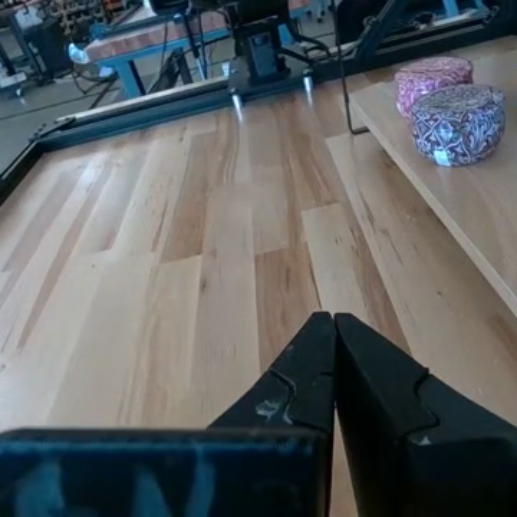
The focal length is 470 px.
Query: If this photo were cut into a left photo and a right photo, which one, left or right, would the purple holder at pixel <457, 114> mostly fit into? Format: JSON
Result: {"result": "right"}
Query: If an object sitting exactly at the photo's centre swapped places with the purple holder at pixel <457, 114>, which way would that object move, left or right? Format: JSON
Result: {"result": "right"}
